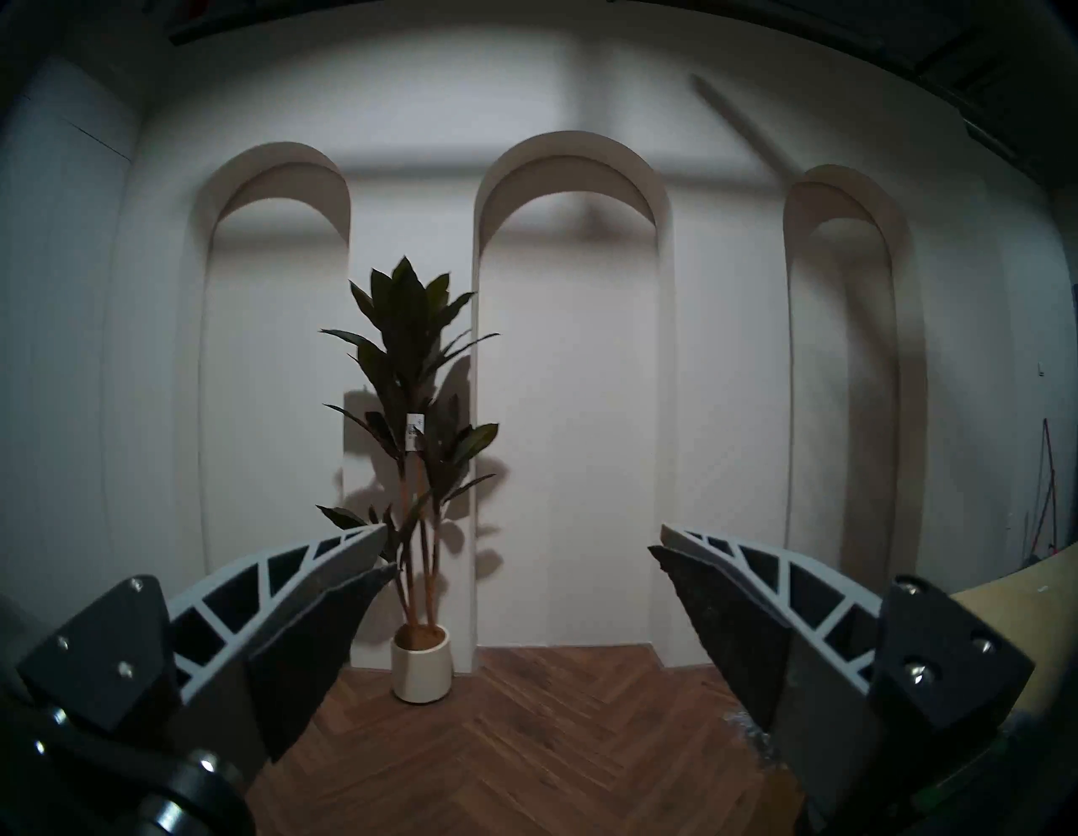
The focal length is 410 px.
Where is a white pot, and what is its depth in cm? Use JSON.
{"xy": [421, 671], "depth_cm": 134.3}
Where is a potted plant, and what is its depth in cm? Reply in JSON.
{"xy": [417, 428], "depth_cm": 137.7}
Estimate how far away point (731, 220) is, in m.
1.583
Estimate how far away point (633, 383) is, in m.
1.761
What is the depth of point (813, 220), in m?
1.784
